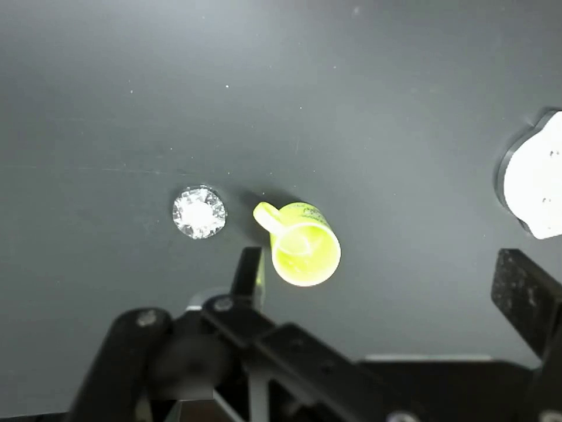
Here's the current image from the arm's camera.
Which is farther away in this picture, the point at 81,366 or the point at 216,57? the point at 81,366
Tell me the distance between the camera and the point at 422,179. 0.623 meters
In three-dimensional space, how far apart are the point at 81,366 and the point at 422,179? 0.586 meters
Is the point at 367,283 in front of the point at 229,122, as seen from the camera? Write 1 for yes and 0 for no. 0
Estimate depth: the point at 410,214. 0.638 meters
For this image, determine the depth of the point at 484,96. 0.595 meters
